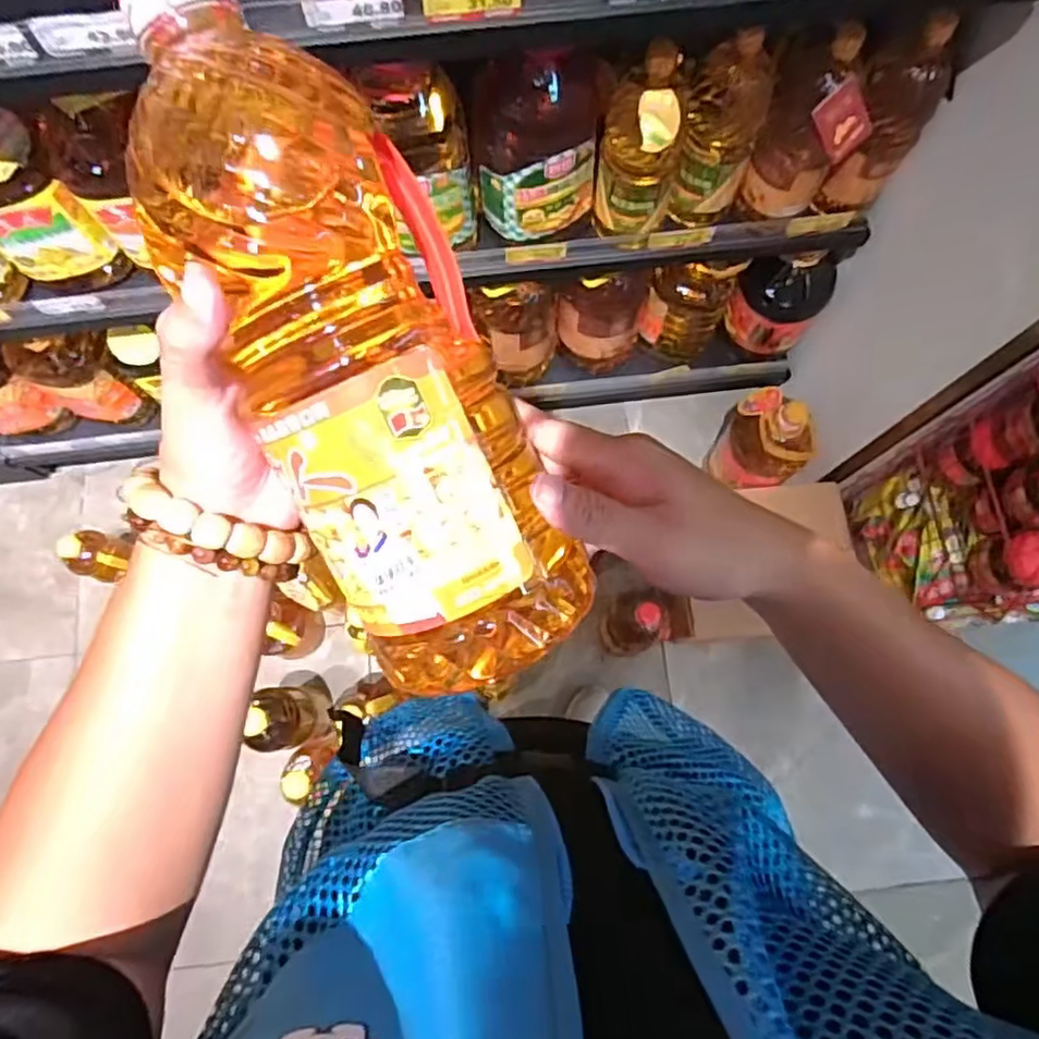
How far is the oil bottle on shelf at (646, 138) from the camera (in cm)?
92.1
